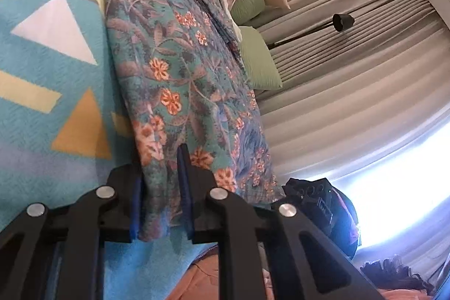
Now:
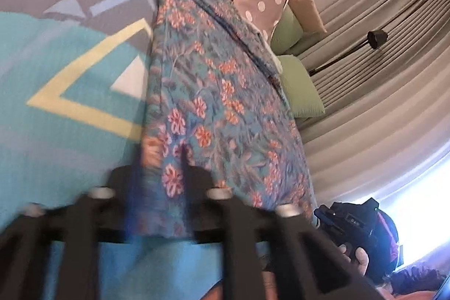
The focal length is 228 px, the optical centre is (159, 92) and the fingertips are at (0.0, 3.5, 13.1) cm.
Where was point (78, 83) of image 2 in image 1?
out of view
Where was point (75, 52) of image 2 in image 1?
out of view
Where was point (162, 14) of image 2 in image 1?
out of view
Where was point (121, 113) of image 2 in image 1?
[21, 68]
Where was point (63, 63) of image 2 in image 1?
out of view
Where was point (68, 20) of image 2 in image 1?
out of view
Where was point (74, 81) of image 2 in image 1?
out of view
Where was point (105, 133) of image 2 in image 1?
out of view
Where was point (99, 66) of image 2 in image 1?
[0, 3]
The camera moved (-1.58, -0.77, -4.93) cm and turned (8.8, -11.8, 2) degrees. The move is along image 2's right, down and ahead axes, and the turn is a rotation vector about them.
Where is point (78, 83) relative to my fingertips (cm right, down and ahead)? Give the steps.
Match in image 1: out of view, so can't triangulate
Depth by eye ≈ 13.4 cm
Right of the camera ≈ -5.0 cm
Down from the camera ≈ -0.5 cm
From the fingertips = (right, down, depth) − fingertips = (-5.0, -0.5, 13.4) − (0.0, 3.5, 13.1) = (-5.0, -4.0, 0.3) cm
Is that point where the fingertips would close? no
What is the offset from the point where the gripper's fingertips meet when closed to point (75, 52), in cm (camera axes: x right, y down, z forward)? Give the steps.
Match in image 1: out of view, so can't triangulate
Depth by eye ≈ 14.6 cm
Right of the camera ≈ -5.7 cm
Down from the camera ≈ -2.7 cm
From the fingertips = (right, down, depth) − fingertips = (-5.7, -2.7, 14.6) − (0.0, 3.5, 13.1) = (-5.7, -6.2, 1.5) cm
Is that point where the fingertips would close? no
